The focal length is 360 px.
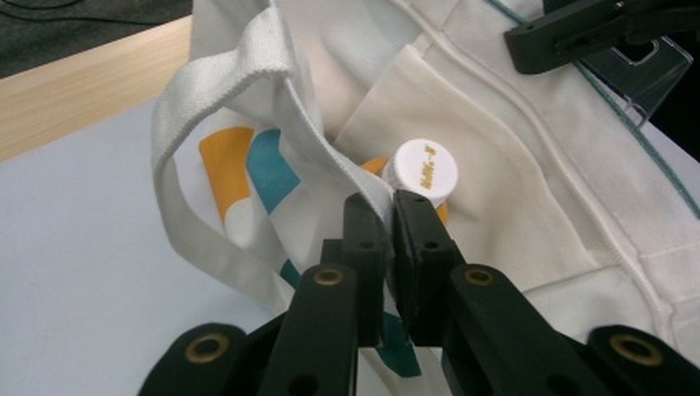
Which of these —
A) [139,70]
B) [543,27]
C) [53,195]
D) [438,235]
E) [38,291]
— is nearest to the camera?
[438,235]

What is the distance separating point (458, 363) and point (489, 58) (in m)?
0.148

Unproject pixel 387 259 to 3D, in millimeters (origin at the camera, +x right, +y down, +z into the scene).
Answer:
(10, 17, 95)

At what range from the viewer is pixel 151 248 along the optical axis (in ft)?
0.894

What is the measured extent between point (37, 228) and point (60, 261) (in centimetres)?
3.2

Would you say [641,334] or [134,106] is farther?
[134,106]

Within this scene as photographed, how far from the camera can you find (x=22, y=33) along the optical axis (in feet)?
3.384

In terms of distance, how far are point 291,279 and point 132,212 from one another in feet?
0.481

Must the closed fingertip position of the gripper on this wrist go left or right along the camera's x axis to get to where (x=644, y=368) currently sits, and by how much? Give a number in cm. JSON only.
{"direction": "right", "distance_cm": 3.5}

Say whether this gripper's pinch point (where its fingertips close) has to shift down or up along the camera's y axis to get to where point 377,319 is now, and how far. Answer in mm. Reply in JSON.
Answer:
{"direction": "down", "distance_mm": 21}

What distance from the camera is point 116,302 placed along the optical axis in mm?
252

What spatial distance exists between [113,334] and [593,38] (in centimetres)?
31.8

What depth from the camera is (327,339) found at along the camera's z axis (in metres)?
0.057

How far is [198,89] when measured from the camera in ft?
0.296

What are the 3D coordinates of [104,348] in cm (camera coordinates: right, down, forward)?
(-16.5, 10.3, 24.0)

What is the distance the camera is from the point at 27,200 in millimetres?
268

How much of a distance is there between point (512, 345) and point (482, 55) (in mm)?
153

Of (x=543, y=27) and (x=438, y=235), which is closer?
(x=438, y=235)

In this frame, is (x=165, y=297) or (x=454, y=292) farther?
(x=165, y=297)

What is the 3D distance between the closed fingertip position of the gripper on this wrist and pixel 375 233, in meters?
0.025

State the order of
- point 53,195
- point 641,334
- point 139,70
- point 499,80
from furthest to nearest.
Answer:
point 139,70
point 53,195
point 499,80
point 641,334

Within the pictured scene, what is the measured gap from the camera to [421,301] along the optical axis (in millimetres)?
81

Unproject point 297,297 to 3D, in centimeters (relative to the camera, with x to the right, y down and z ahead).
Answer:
(-0.9, 1.9, 6.6)

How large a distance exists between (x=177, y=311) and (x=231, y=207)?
85mm

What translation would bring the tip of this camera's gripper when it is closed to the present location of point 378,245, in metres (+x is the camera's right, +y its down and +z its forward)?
(-0.004, 0.004, -0.030)

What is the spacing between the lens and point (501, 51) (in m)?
0.168

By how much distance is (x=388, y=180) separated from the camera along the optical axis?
158 mm
